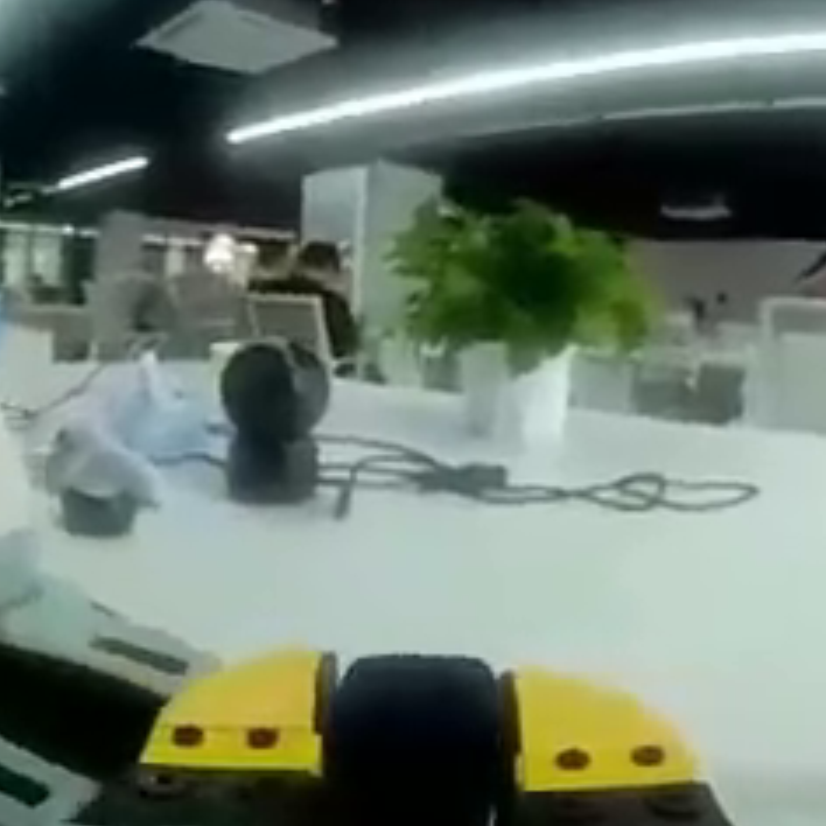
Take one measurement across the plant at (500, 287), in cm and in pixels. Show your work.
Actual span: about 30.4 cm
Opposite edges: (409, 284), (647, 293)
Span in pixels = sqrt((647 - 409)^2 + (293 - 284)^2) = 238 px
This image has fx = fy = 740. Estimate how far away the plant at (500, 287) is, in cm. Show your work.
Distance from the camera = focal length * actual span / span in pixels = 740 * 30.4 / 238 = 94.5 cm
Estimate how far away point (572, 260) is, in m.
0.888
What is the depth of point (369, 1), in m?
3.694
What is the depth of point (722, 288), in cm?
476.3
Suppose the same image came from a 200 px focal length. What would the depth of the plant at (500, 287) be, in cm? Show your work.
Distance from the camera = focal length * actual span / span in pixels = 200 * 30.4 / 238 = 25.5 cm
